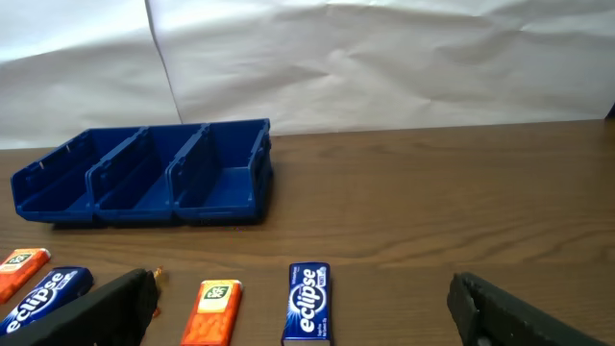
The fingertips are 17.2 cm off the table.
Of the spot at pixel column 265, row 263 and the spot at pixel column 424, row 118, the spot at pixel column 265, row 263 is lower.
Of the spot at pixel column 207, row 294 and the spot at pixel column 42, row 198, the spot at pixel column 207, row 294 is lower.
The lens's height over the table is 24.8 cm.
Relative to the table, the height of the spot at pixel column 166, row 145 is 5.0 cm.
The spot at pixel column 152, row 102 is 8.7 cm above the table.
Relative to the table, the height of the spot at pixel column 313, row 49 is 16.0 cm.
